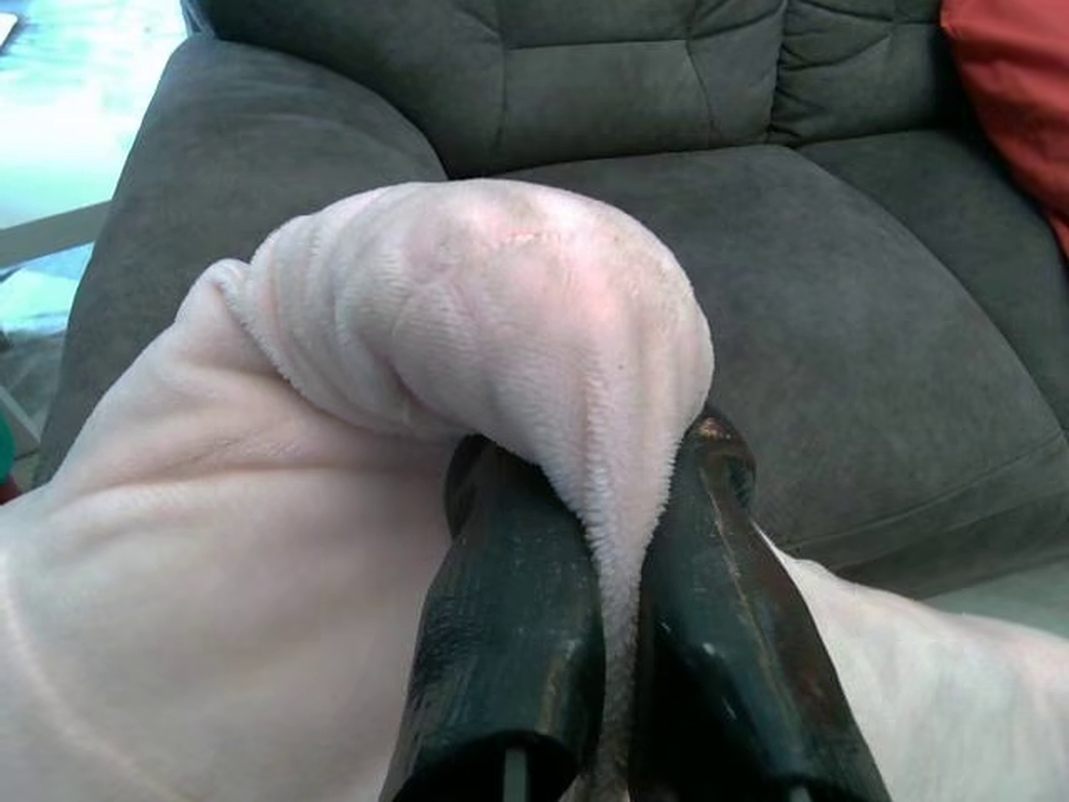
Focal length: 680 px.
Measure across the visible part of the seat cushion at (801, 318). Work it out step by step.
True span ≈ 55.6 cm
Endpoints: (682, 154), (988, 575)
Span in pixels = sqrt((988 - 682)^2 + (575 - 154)^2) = 520 px
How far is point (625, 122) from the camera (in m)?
0.793
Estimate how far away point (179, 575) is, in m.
0.112
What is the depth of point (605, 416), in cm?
6.2
